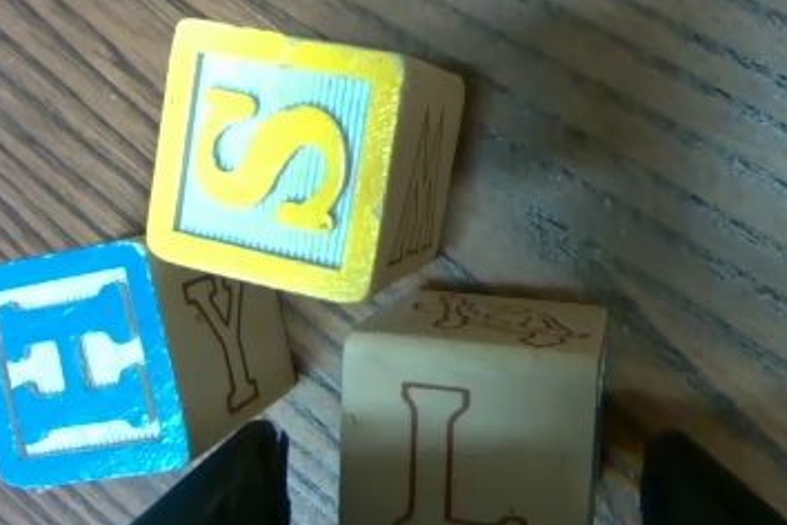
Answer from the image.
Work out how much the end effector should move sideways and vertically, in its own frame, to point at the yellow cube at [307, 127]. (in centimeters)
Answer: It's 2.1cm left and 4.3cm up in the gripper's frame.
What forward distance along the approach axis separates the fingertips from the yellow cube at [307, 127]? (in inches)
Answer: That'd be 0.4in.
